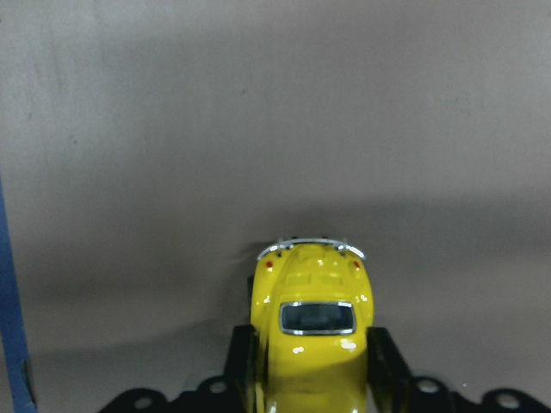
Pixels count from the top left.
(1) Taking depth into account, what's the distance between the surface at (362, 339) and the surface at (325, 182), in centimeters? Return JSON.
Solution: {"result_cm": 6.3}
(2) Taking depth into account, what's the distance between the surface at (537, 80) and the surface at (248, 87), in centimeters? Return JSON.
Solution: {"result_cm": 11.7}
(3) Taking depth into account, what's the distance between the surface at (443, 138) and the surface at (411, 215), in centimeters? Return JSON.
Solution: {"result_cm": 3.4}
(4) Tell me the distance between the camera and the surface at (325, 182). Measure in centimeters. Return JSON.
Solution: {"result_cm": 16.3}
